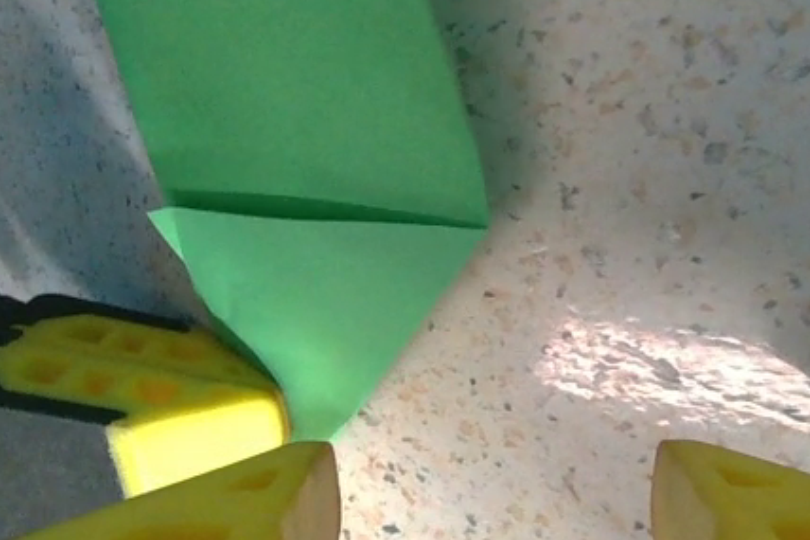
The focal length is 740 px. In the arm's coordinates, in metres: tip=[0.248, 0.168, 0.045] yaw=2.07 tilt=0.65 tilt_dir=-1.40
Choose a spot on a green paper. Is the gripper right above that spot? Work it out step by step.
Green paper: pixel (288, 76)
Spot straight below the gripper: (626, 364)
Error right in the image ≈ -0.061 m
Error up in the image ≈ 0.045 m
Image right, in the arm's axes = (cos(yaw), sin(yaw)) = (cos(2.07), sin(2.07)) = (-0.479, 0.878)
Image up, in the arm's axes = (-sin(yaw), cos(yaw)) = (-0.878, -0.479)
Move = error right × image right + error up × image up = -0.061 × (-0.479, 0.878) + 0.045 × (-0.878, -0.479) = (-0.010, -0.075) m
Goal = tip + move = (0.248, 0.168) + (-0.010, -0.075) = (0.238, 0.093) m
Length of the move = √((-0.010)² + (-0.075)²) = 0.076 m
Lined up (within 0.02 m)? 0.076 ≥ 0.02, so no
